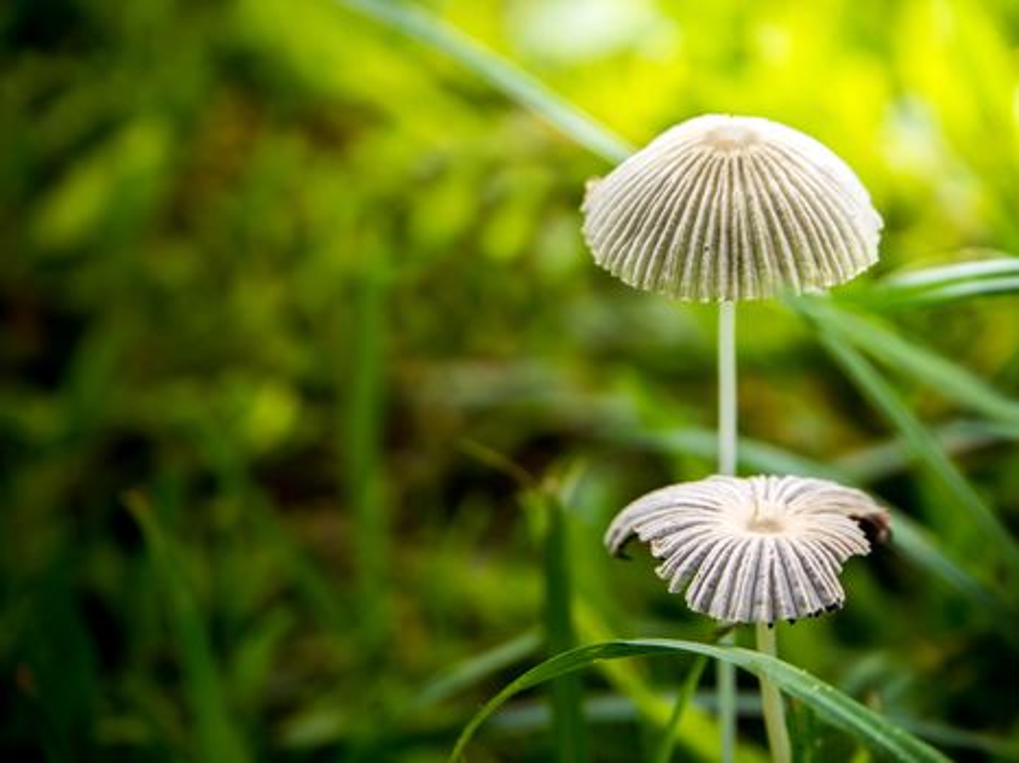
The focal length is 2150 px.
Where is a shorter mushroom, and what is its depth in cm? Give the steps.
Position in the image: (753, 543)
Endpoints: (605, 539), (882, 537)
Size in pixels = √((882 - 605)² + (539 - 537)²) = 277 px
Actual size ≈ 2.0 cm
Distance = focal length · actual size / size in pixels = 2150 · 2.0 / 277 = 15.5 cm
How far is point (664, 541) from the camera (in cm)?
15.5
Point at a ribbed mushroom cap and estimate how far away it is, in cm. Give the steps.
Position in the image: (732, 212)
Endpoints: (583, 210), (878, 214)
Size in pixels = √((878 - 583)² + (214 - 210)²) = 295 px
Actual size ≈ 2.2 cm
Distance = focal length · actual size / size in pixels = 2150 · 2.2 / 295 = 16.0 cm
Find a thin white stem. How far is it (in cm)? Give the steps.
Position in the image: (727, 389)
Endpoints: (727, 304), (727, 474)
Size in pixels = 474 - 304 = 170 px
Actual size ≈ 1.4 cm
Distance = focal length · actual size / size in pixels = 2150 · 1.4 / 170 = 17.7 cm
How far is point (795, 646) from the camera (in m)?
0.252
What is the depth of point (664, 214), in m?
0.158
